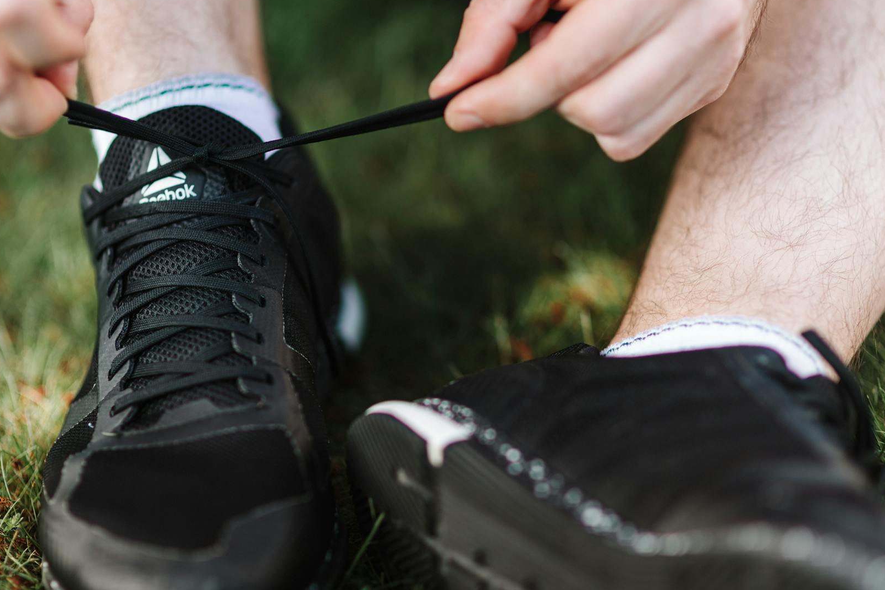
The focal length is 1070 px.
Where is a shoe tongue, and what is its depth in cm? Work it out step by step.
Pixel: (183, 251)
Edges: (183, 105), (183, 404)
Size in the image = 404 - 105 = 299 px
Real size ~ 12.5 cm
Depth = focal length * real size / size in the image = 1070 * 12.5 / 299 = 44.7 cm
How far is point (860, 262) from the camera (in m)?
0.414
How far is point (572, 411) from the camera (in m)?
0.363
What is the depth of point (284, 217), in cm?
46.3
